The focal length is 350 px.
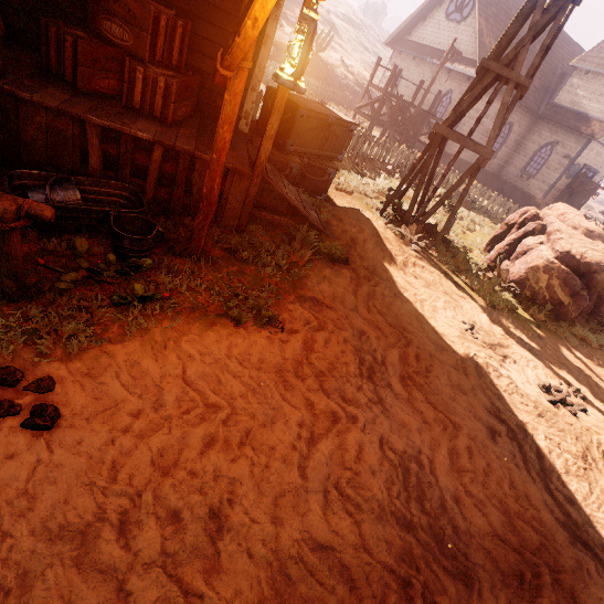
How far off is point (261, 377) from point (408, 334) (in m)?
2.65

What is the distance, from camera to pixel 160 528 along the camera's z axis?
2.23 m

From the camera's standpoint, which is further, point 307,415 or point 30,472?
point 307,415

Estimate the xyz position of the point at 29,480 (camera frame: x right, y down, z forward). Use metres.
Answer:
(-1.66, 1.09, 2.17)

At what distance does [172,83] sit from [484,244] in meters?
9.94

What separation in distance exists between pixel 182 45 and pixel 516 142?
25865mm

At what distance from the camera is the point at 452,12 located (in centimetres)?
2234

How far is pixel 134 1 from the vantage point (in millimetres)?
4371

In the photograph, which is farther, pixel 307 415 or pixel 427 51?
pixel 427 51

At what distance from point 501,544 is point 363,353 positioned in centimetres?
226

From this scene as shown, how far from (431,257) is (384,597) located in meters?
7.14

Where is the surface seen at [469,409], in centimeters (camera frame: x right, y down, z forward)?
(211, 135, 436)

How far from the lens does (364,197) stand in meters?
10.3

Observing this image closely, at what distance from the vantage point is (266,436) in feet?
9.84

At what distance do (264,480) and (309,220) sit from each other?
4.36 metres

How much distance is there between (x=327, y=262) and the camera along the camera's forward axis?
5878 mm

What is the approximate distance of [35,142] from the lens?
4.40 metres

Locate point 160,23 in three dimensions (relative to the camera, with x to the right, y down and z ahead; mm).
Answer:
(-1735, -3419, 4478)

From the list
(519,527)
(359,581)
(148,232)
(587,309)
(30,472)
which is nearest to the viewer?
(30,472)

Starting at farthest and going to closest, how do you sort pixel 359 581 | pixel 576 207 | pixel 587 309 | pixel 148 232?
pixel 576 207
pixel 587 309
pixel 148 232
pixel 359 581

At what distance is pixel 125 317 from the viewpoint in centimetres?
342

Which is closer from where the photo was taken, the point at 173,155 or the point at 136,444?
the point at 136,444

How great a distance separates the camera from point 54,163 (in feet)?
15.0
